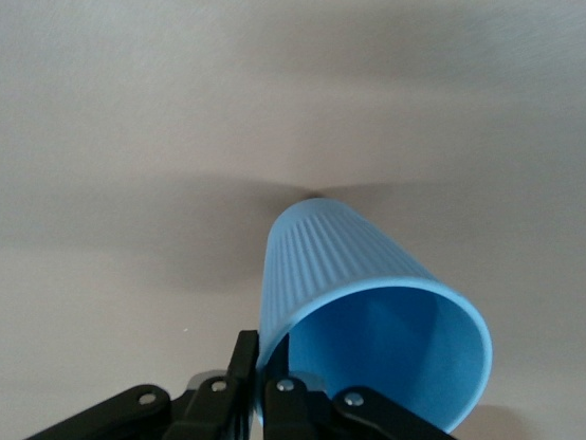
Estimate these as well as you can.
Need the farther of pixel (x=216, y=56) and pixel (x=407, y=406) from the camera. My answer is pixel (x=216, y=56).
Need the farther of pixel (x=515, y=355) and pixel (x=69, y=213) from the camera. My answer is pixel (x=515, y=355).
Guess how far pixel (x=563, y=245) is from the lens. Approximately 257 millimetres.
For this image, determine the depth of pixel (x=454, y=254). The depth is 259 millimetres.
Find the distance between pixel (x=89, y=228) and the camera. Close to 250 millimetres.
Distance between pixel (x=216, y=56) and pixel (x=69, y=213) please Around 130 millimetres.
